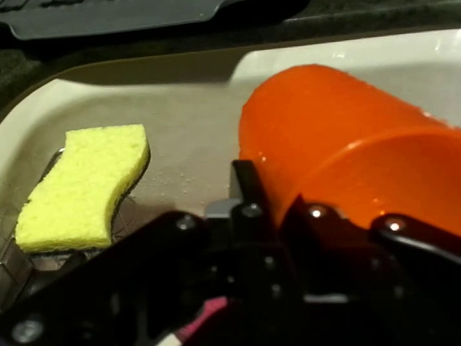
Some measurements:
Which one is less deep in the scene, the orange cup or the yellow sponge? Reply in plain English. The orange cup is nearer.
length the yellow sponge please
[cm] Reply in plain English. It's about 12.8cm long.
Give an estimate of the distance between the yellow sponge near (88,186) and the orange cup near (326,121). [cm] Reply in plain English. Just about 22.5cm.
